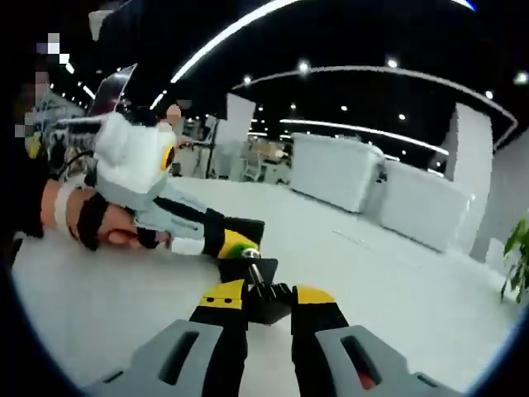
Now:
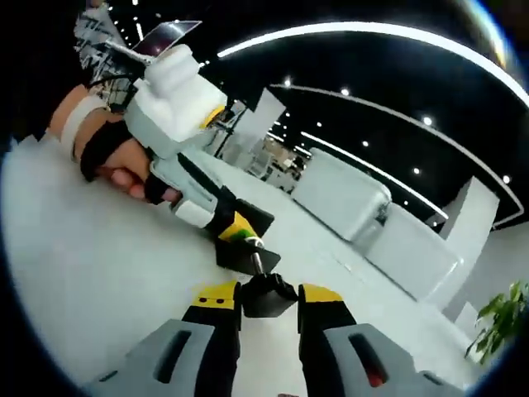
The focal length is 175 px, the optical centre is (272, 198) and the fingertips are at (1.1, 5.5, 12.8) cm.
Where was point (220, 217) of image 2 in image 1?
[211, 241]
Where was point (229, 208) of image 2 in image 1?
[217, 228]
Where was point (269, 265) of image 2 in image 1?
[268, 272]
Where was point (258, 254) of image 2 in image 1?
[255, 264]
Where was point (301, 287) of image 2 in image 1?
[295, 288]
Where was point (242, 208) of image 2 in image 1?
[231, 224]
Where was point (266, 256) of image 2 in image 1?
[263, 264]
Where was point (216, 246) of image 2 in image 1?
[219, 265]
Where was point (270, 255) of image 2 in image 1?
[267, 263]
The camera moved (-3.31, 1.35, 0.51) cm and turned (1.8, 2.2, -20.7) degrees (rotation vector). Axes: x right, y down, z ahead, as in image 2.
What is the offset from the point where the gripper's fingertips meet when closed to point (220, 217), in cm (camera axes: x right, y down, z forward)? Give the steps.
Same point in image 1: (211, 241)
Lens distortion: too large to triangulate
Depth ≈ 15.1 cm
Right of the camera = (x − centre x) × depth ÷ focal length = (220 − 272) × 15.1 ÷ 175 = -4.5 cm
Down from the camera = (y − centre y) × depth ÷ focal length = (217 − 198) × 15.1 ÷ 175 = 1.6 cm
From the fingertips = (right, down, depth) − fingertips = (-4.5, 1.6, 15.1) − (1.1, 5.5, 12.8) = (-5.6, -3.9, 2.3) cm
Between the fingers? no
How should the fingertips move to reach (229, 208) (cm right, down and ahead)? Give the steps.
Same point in image 1: (217, 228)
Lens distortion: too large to triangulate
Depth ≈ 16.6 cm
Right of the camera = (x − centre x) × depth ÷ focal length = (229 − 272) × 16.6 ÷ 175 = -4.1 cm
Down from the camera = (y − centre y) × depth ÷ focal length = (208 − 198) × 16.6 ÷ 175 = 0.9 cm
From the fingertips = (right, down, depth) − fingertips = (-4.1, 0.9, 16.6) − (1.1, 5.5, 12.8) = (-5.2, -4.6, 3.8) cm
Between the fingers? no
